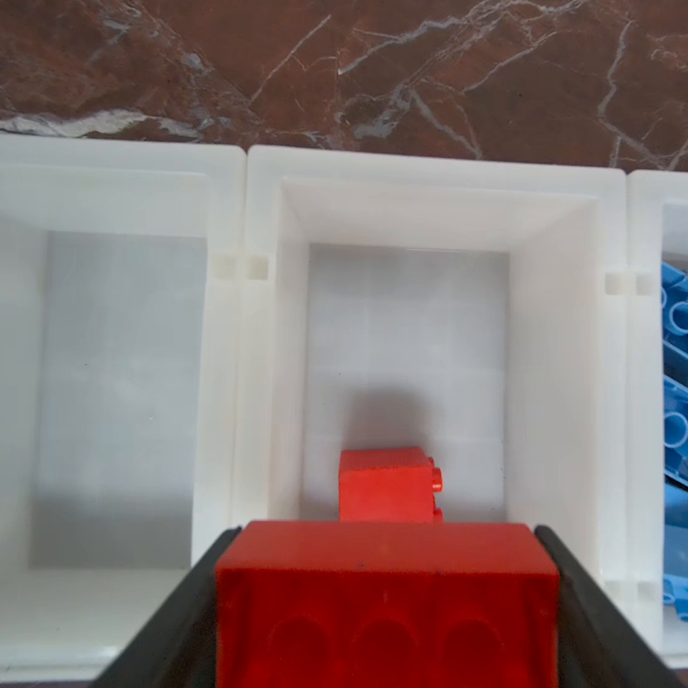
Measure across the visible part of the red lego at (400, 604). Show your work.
Real size ≈ 5.8 cm
Edges: (217, 604), (556, 604)
Apparent size = 556 - 217 = 339 px
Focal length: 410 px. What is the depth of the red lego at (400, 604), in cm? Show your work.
Distance from the camera = focal length · real size / apparent size = 410 · 5.8 / 339 = 7.0 cm
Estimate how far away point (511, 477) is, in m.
0.196
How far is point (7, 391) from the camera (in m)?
0.173
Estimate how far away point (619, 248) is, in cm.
13.1
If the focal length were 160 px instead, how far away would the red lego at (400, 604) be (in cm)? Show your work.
Distance from the camera = focal length · real size / apparent size = 160 · 5.8 / 339 = 2.7 cm
